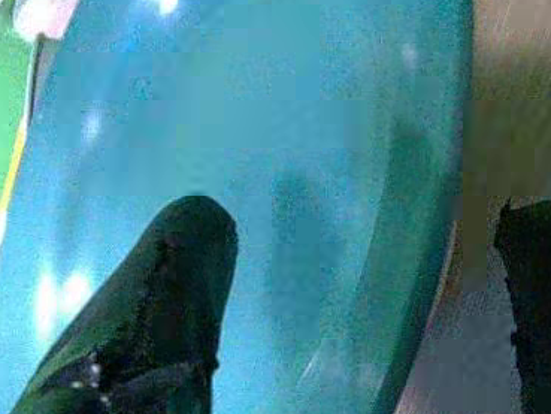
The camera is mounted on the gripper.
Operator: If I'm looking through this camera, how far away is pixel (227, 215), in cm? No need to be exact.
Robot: 10 cm
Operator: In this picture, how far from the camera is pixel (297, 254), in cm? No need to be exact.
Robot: 14 cm
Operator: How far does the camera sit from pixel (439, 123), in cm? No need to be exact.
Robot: 8 cm
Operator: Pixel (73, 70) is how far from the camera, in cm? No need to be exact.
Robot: 23 cm
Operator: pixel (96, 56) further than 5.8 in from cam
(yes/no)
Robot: yes
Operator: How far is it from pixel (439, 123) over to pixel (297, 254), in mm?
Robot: 66 mm
